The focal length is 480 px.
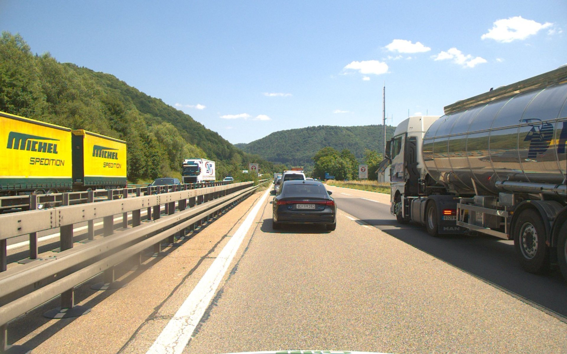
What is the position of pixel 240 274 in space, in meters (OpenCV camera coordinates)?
(-0.75, 1.50, 7.51)

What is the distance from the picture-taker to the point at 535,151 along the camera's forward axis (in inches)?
321

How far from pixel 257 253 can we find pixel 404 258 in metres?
2.87

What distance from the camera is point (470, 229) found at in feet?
37.6

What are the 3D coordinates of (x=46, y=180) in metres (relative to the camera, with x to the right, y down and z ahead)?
(-11.35, 0.30, 22.39)

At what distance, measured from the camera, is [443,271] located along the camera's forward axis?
7932mm

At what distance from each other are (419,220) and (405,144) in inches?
119

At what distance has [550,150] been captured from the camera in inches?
307

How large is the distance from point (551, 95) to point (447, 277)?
355 centimetres

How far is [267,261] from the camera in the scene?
866cm

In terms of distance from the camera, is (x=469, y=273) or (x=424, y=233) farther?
(x=424, y=233)

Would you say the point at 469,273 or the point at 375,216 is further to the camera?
the point at 375,216

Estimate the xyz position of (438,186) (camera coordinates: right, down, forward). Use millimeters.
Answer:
(4178, 340, 13238)

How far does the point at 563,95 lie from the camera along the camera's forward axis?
7.68 metres

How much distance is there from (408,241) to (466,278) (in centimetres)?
434

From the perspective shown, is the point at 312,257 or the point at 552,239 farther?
the point at 312,257

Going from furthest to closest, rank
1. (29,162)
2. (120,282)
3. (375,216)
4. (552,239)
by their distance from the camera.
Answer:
1. (29,162)
2. (375,216)
3. (552,239)
4. (120,282)

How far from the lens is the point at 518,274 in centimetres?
785

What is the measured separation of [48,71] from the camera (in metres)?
62.1

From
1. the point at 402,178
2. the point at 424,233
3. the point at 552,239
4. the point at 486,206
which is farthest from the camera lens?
the point at 402,178

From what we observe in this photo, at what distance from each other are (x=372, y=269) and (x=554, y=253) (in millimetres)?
2808

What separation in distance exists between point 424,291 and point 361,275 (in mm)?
1250

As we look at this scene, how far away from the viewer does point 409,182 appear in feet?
51.2
